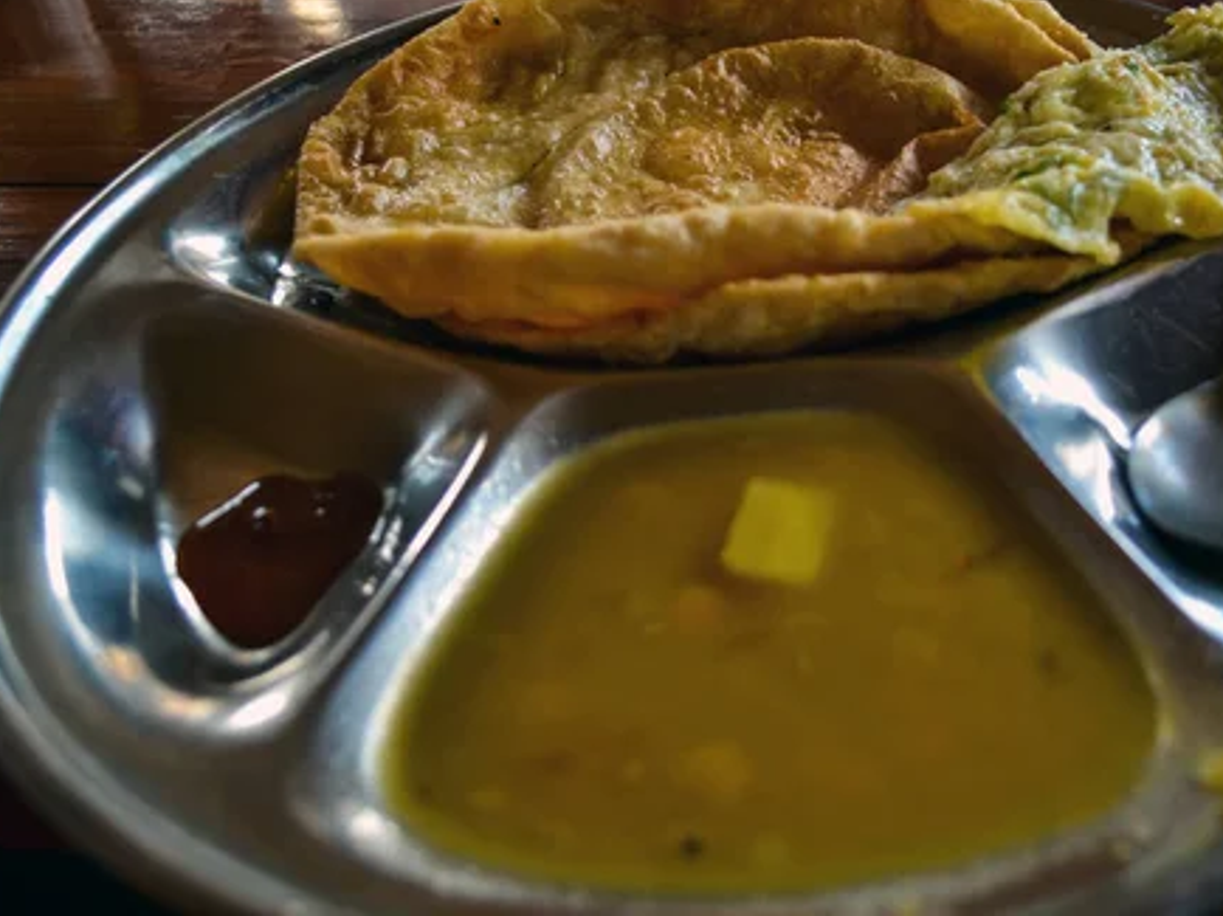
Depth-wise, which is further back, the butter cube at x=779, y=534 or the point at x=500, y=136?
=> The point at x=500, y=136 is deeper.
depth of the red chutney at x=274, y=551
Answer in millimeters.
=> 379 mm.
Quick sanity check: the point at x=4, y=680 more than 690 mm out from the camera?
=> Nope.
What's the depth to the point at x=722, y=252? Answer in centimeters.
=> About 38.3 cm from the camera.
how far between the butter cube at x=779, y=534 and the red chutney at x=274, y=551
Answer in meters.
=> It's about 0.090 m.
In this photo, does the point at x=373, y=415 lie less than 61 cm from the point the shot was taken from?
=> Yep.
